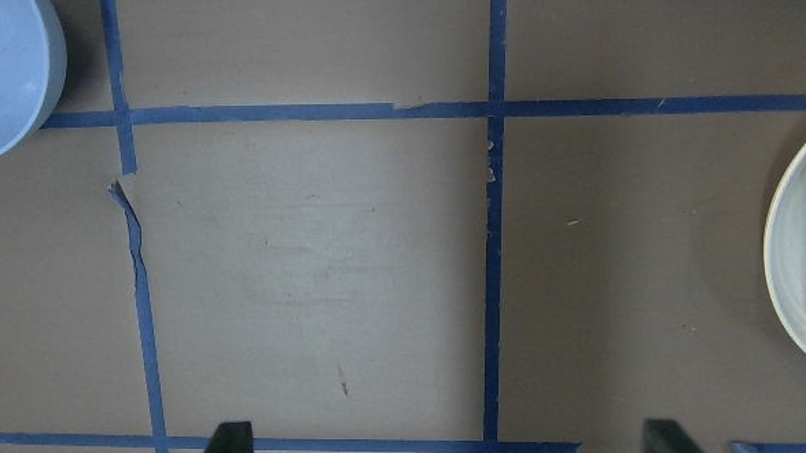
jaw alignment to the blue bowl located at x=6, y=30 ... 25.5 centimetres left / 14.1 centimetres up.
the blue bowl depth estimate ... 39.6 centimetres.
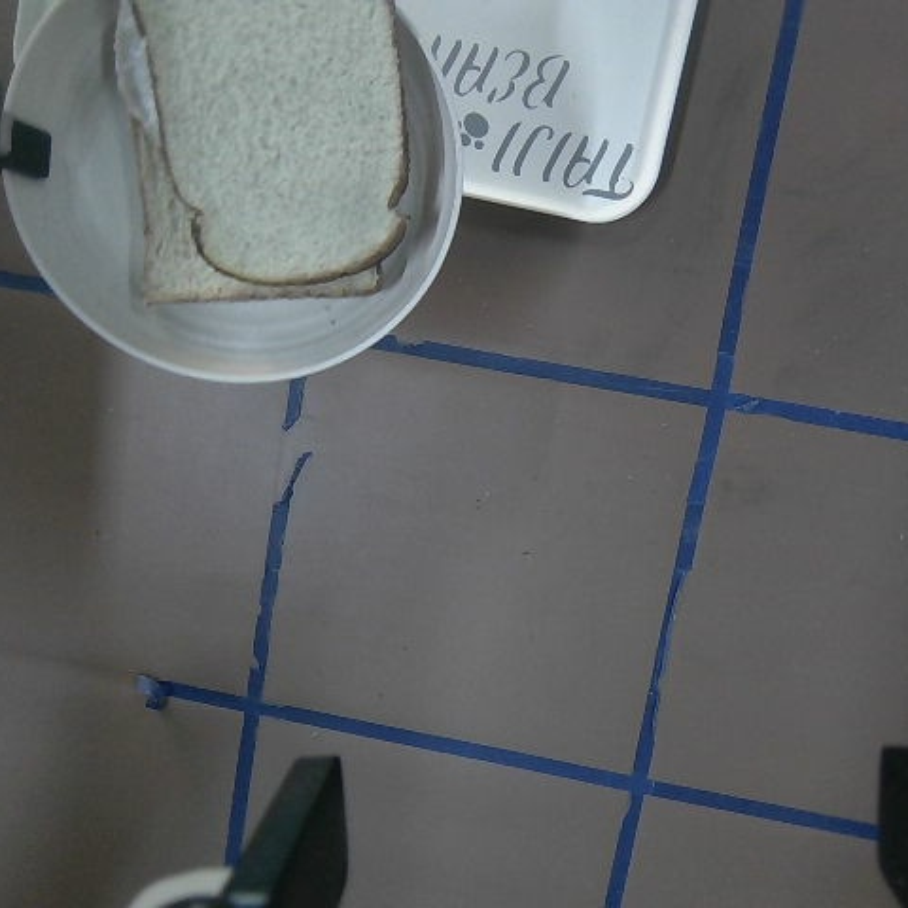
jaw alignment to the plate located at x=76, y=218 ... 21.5 centimetres left / 13.5 centimetres up.
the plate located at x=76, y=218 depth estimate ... 38.2 centimetres.
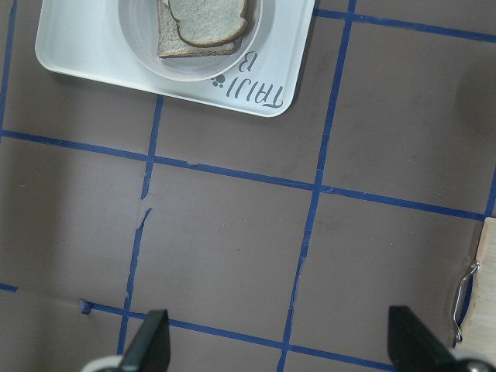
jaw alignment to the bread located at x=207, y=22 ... 6.8 centimetres left / 23.4 centimetres up.
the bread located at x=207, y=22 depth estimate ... 46.7 centimetres.
